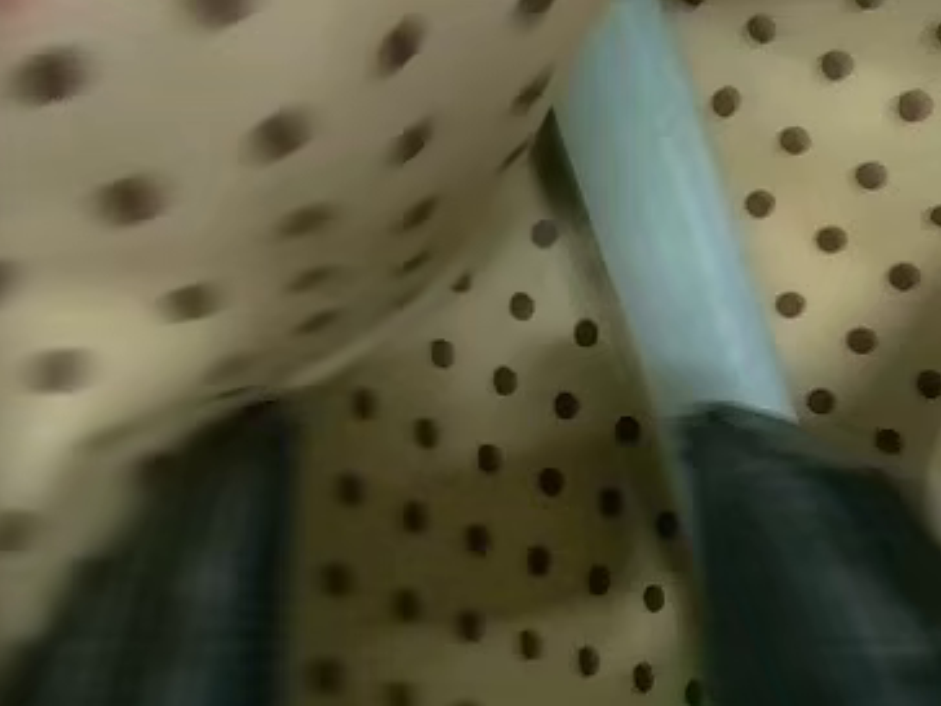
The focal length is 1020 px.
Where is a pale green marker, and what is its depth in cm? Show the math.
Pixel: (663, 254)
Endpoints: (595, 235), (726, 193)
Apparent span = sqrt((726 - 595)^2 + (235 - 193)^2) = 138 px
Real span: about 1.4 cm
Distance from the camera = focal length * real span / apparent span = 1020 * 1.4 / 138 = 10.3 cm
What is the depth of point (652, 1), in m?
0.108
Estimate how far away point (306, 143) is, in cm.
7.3
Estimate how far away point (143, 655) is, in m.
0.069
